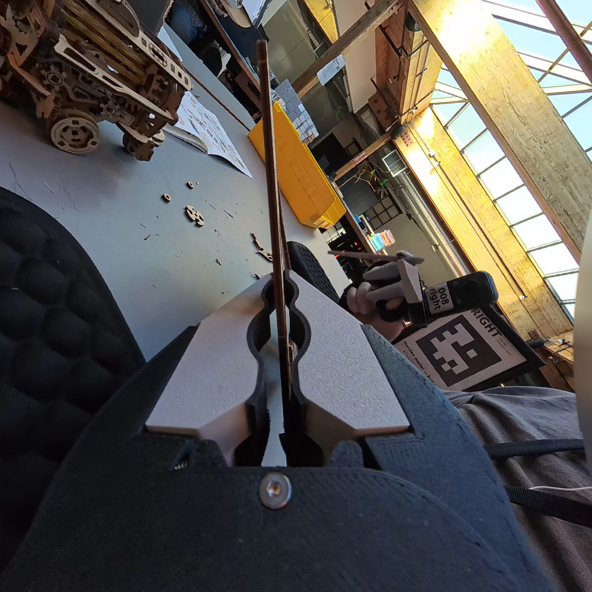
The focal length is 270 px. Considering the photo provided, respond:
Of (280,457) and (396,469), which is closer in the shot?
(396,469)

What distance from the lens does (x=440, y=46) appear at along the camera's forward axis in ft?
12.657

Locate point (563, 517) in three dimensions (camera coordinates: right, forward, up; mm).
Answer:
(195, 209, -162)

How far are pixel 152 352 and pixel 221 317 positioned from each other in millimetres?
73

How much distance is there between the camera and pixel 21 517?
0.067m

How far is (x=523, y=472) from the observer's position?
0.817ft

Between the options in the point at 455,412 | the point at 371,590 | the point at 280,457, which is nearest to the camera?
the point at 371,590

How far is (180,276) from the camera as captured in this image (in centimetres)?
19.8

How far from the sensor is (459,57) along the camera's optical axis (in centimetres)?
378.7

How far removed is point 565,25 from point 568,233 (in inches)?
97.13

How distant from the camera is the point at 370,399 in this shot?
0.071 m

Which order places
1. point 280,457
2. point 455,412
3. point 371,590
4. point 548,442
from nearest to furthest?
point 371,590
point 455,412
point 280,457
point 548,442

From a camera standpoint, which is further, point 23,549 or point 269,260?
point 269,260

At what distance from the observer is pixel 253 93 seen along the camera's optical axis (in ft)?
7.834

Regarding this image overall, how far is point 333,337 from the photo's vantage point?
0.091 meters

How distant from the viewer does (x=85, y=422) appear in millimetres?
89

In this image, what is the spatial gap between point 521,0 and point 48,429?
7450mm

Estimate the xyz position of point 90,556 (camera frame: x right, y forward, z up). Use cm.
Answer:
(-3.2, 4.1, -4.1)

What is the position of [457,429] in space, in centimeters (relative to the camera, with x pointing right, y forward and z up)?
(3.7, 6.5, -3.1)

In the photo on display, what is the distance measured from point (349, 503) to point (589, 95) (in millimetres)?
7977

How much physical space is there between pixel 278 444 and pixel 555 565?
20.2cm

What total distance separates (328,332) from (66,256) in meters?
0.113
